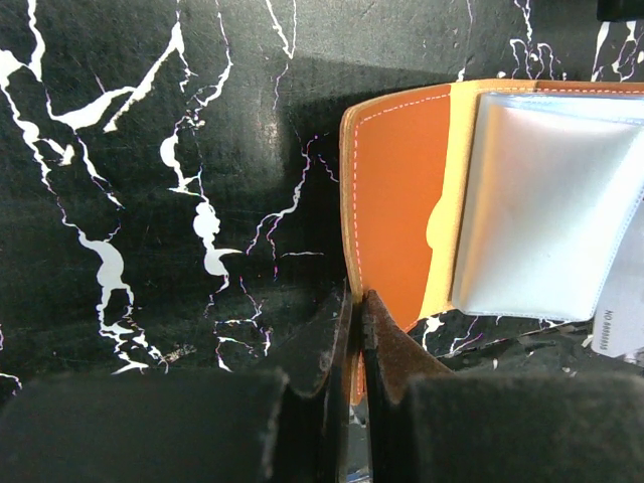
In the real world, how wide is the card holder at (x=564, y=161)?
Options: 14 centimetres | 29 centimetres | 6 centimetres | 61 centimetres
6 centimetres
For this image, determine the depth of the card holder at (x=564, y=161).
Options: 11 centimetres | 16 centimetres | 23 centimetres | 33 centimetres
16 centimetres
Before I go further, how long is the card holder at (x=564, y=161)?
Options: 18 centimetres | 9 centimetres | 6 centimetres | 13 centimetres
9 centimetres
